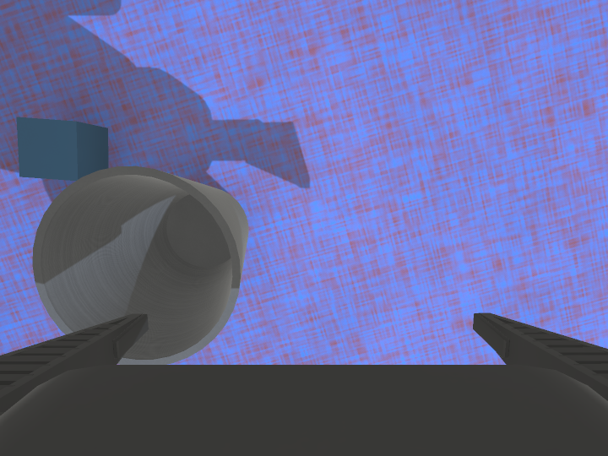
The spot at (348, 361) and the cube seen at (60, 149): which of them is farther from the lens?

spot at (348, 361)

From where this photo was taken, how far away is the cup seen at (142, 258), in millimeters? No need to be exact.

194

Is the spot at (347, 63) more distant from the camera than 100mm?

yes

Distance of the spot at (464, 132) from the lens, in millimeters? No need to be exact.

218

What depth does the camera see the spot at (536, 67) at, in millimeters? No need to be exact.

213

